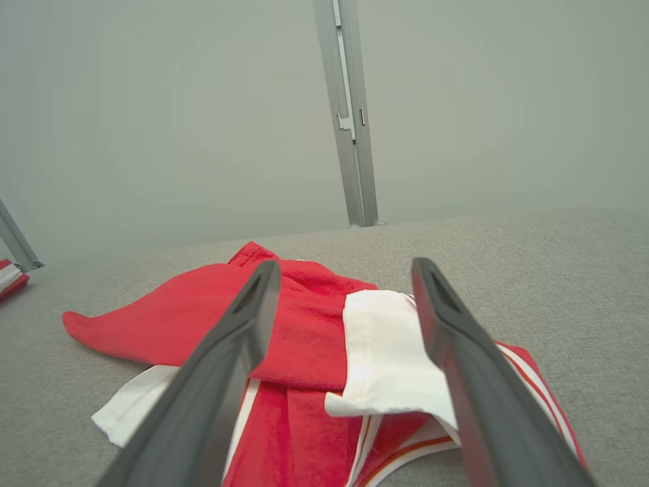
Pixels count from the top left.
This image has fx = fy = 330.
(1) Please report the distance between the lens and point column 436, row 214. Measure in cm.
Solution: 79.2
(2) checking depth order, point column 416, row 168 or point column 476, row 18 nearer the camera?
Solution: point column 476, row 18
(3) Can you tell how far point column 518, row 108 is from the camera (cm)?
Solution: 66.2
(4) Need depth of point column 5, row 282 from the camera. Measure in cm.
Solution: 48.2
